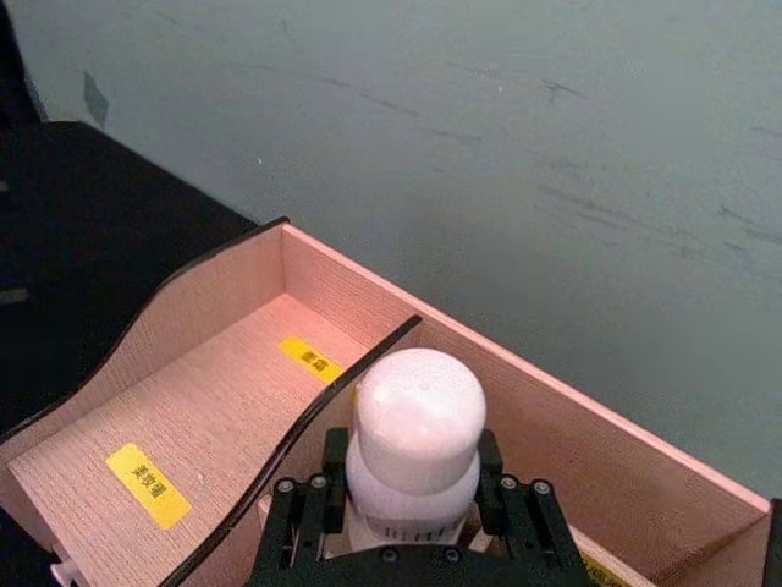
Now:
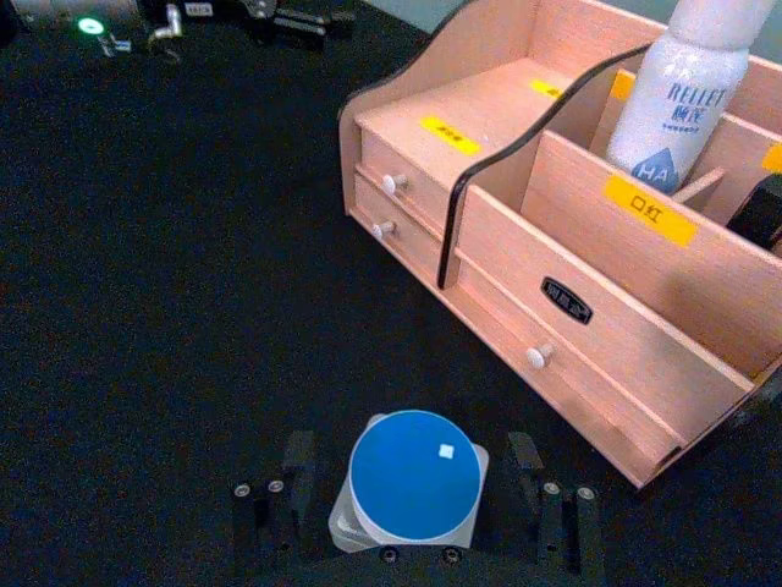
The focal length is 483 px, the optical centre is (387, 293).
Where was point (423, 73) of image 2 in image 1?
[123, 370]
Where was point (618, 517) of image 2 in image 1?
out of view
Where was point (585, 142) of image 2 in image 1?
hidden
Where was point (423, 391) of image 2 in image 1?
out of view
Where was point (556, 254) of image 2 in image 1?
out of view
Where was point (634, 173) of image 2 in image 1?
hidden
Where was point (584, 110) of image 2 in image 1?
[319, 445]
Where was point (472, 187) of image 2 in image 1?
out of view
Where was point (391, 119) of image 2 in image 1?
[66, 461]
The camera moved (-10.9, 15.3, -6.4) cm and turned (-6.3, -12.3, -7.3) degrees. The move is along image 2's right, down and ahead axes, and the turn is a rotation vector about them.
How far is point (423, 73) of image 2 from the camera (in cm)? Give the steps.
Match in image 1: (123, 370)
Lens distortion: small
With the camera's turn undone = (123, 370) rotated by (6.3, 12.3, 7.3) degrees = (243, 287)
Parallax in y = 287 - 73 = 214 px
Pixels from centre = 287 - 293 = -6 px
Depth = (focal length · move down - pixels from centre · move ahead) / parallax = (483 · 15.3 - (-6) · (-6.4)) / 214 = (7389.9 - 38.4) / 214 = 7351.5 / 214 = 34.4 cm
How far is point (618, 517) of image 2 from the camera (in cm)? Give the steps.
Match in image 1: out of view, so can't triangulate
Estimated depth ≈ 23.6 cm
